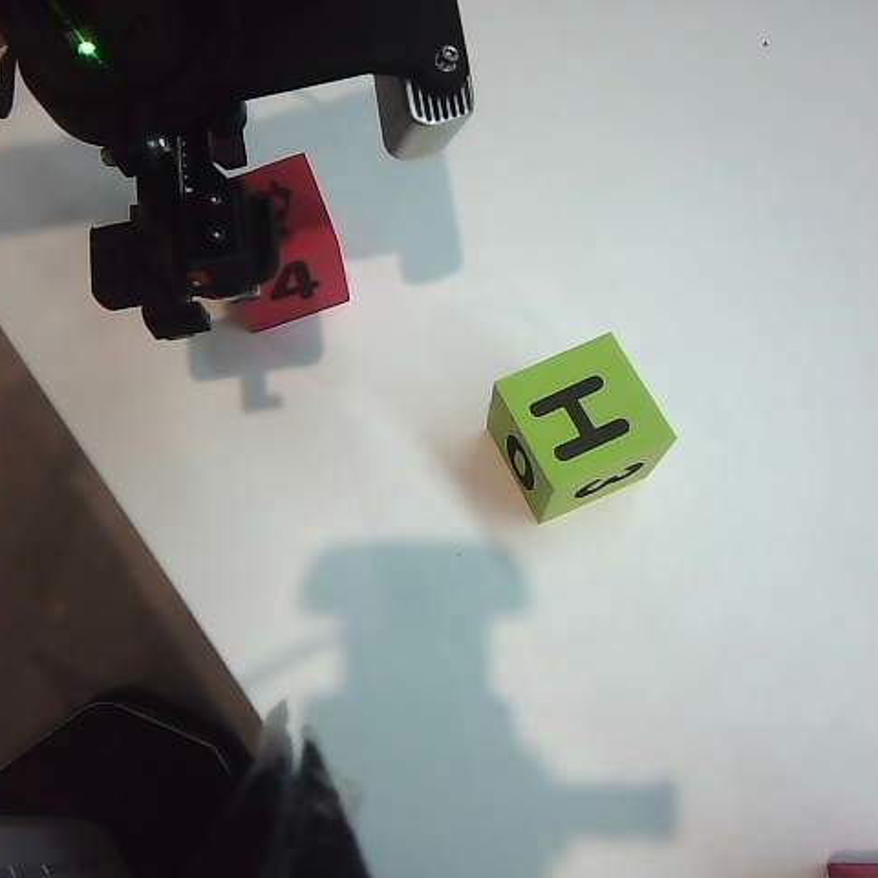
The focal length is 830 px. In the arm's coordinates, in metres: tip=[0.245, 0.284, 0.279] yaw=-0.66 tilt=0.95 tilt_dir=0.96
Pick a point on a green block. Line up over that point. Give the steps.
Green block: at (578, 430)
Going straight down, the gripper lands at: (395, 781)
Offset right in the picture: about 0.071 m
Offset up in the picture: about 0.124 m
Picture right, in the arm's axes = (cos(yaw), sin(yaw)) = (cos(-0.66), sin(-0.66)) = (0.790, -0.613)
Picture up, in the arm's axes = (-sin(yaw), cos(yaw)) = (0.613, 0.790)
Move = offset right * picture right + offset up * picture up = 0.071 * (0.790, -0.613) + 0.124 * (0.613, 0.790) = (0.132, 0.054) m
New position = tip + move = (0.245, 0.284) + (0.132, 0.054) = (0.377, 0.338) m
Distance to move = sqrt(0.132^2 + 0.054^2) = 0.143 m
Lined up before moving (within 0.02 m)? 0.143 >= 0.02, so no
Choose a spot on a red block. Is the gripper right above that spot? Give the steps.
Red block: at (308, 284)
Going straight down, the gripper lands at: (395, 781)
Offset right in the picture: about -0.040 m
Offset up in the picture: about 0.205 m
Picture right, in the arm's axes = (cos(yaw), sin(yaw)) = (cos(-0.66), sin(-0.66)) = (0.790, -0.613)
Picture up, in the arm's axes = (-sin(yaw), cos(yaw)) = (0.613, 0.790)
Move = offset right * picture right + offset up * picture up = -0.040 * (0.790, -0.613) + 0.205 * (0.613, 0.790) = (0.094, 0.186) m
New position = tip + move = (0.245, 0.284) + (0.094, 0.186) = (0.339, 0.470) m
Distance to move = sqrt(0.094^2 + 0.186^2) = 0.208 m
Lined up (within 0.02 m)? 0.208 >= 0.02, so no
